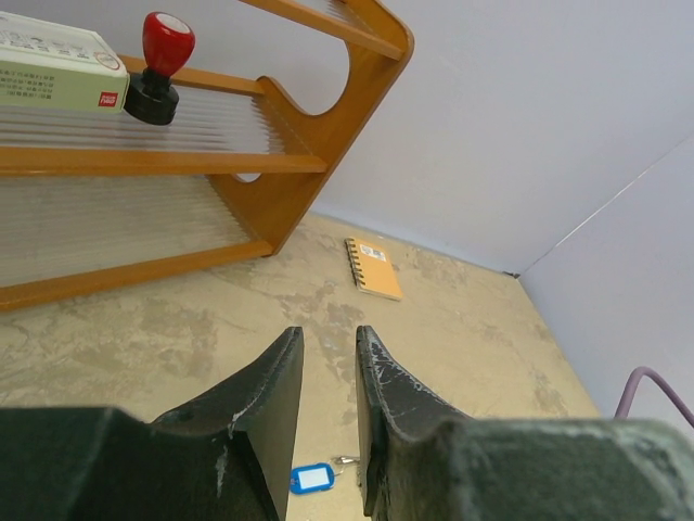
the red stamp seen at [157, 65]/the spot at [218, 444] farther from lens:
the red stamp seen at [157, 65]
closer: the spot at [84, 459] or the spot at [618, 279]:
the spot at [84, 459]
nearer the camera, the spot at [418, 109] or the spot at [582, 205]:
the spot at [418, 109]
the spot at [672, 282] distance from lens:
75.6 cm
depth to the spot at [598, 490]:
3.1 cm
